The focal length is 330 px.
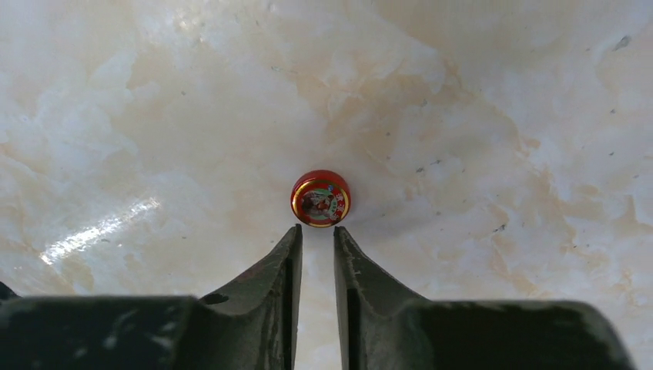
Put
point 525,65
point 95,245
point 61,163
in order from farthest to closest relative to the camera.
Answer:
point 95,245 → point 61,163 → point 525,65

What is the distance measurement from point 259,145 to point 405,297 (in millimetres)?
89

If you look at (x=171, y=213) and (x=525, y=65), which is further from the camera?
(x=171, y=213)

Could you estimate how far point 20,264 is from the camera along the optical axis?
171 millimetres

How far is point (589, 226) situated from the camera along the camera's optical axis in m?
0.157

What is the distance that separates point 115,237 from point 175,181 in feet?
0.158

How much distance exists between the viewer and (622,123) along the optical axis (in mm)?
133

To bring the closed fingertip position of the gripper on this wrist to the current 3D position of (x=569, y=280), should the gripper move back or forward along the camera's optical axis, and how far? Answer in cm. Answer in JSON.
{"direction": "forward", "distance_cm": 2.5}

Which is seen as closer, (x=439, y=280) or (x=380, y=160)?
(x=380, y=160)

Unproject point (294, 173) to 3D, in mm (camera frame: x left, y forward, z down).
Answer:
(14, 145, -6)

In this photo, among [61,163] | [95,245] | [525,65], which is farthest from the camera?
[95,245]

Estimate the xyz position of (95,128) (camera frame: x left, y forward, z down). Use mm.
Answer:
(95, 135, -24)

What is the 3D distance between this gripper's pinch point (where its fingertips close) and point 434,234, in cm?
5.7

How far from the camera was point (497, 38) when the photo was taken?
118 millimetres

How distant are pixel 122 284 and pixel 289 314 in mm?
130

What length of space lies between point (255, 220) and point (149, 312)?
125mm

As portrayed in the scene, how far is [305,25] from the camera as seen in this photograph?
11.7 cm

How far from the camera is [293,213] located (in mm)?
155

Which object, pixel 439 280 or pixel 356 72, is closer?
pixel 356 72

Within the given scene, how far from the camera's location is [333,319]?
18.9cm

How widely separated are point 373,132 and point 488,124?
4.7 centimetres

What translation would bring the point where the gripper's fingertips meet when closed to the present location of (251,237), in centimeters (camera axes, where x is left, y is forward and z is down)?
(3.3, 1.2, 0.4)

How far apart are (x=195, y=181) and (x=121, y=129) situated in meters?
0.036

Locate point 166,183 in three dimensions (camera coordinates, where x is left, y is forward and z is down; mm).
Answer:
(71, 147, -2)

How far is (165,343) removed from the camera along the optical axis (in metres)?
0.031

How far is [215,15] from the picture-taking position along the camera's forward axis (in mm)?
115

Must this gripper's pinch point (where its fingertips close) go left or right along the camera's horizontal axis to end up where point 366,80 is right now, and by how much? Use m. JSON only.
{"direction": "right", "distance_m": 0.019}
